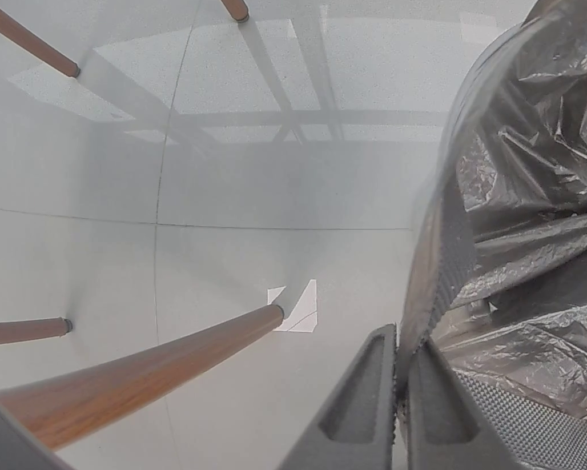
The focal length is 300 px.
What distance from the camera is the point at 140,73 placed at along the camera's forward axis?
1.435 feet

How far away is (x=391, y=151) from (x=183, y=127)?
11.58 inches

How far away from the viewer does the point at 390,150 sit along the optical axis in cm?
33.9

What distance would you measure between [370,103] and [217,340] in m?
0.311

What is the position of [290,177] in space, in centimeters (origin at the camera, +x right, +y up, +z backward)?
(-0.5, 7.1, -37.1)

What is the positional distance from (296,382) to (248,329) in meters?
0.141

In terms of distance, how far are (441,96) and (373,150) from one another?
4.66 inches

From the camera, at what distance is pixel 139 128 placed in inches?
17.04

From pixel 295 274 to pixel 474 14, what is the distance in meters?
0.453

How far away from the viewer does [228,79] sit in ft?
1.297

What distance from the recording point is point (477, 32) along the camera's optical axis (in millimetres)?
300

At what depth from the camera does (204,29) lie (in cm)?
41.0

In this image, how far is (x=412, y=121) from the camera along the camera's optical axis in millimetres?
330

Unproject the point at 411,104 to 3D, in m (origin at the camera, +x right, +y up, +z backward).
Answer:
(0.144, 0.166, -0.330)

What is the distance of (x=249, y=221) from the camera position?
38.4 centimetres

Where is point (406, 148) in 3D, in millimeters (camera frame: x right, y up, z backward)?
(136, 106, -334)

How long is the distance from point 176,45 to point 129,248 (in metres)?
0.313

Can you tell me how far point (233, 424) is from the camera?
38.0 cm
